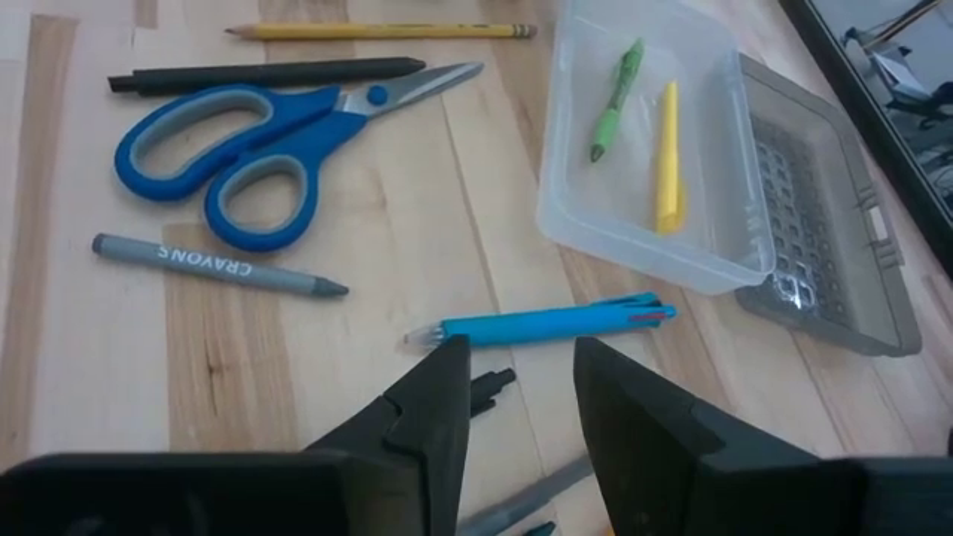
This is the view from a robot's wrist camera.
Which half of the photo should I crop off to remove the grey crayon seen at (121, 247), left or right? left
Which way should the grey crayon slide to reach the nearer side edge of the photo, right or left? left
If the screen darkens row by row starting at the bottom, which of the grey crayon or the green pen seen at (606, 125) goes dark first? the grey crayon
Once the picture is rotated 180 degrees, which would have the larger top-origin y pixel value, the green pen seen at (606, 125) or the grey crayon? the green pen
